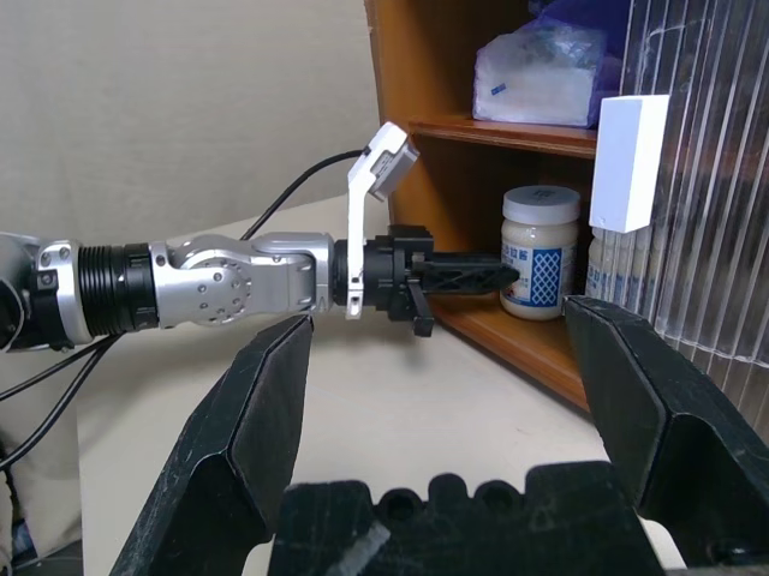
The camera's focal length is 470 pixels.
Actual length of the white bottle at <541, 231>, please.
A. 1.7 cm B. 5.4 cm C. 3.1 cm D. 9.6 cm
D.
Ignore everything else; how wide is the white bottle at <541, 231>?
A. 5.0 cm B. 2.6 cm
A.
